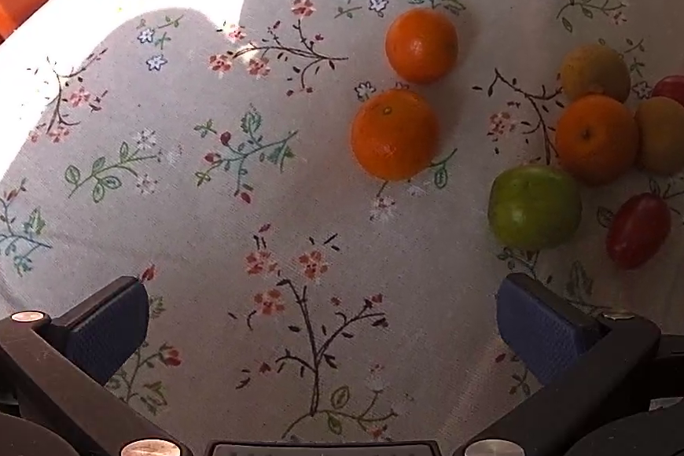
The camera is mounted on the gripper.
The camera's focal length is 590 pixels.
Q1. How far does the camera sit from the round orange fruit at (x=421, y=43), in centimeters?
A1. 22.1 cm.

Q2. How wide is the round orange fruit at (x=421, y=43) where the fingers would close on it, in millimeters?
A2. 29 mm.

